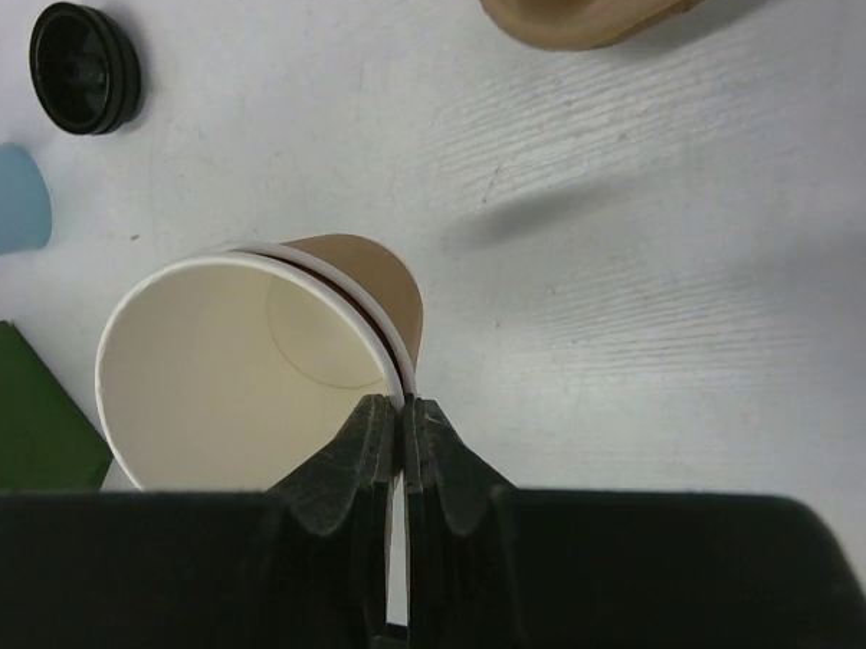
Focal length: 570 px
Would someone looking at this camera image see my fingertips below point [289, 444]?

no

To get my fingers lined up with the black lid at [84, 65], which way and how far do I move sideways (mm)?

left by 235

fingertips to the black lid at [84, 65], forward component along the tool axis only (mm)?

322

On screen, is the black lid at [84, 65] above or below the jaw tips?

above

